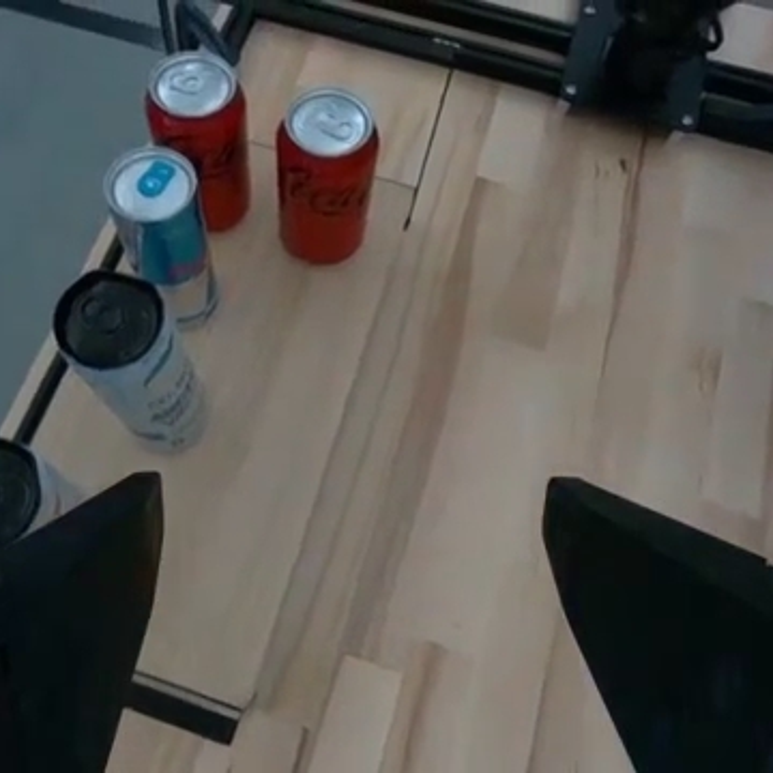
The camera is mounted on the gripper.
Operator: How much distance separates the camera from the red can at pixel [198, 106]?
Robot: around 0.431 metres
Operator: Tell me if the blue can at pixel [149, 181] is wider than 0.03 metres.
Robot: yes
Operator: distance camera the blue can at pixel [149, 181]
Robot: around 0.397 metres
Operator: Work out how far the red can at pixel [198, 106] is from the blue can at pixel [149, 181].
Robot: around 0.071 metres
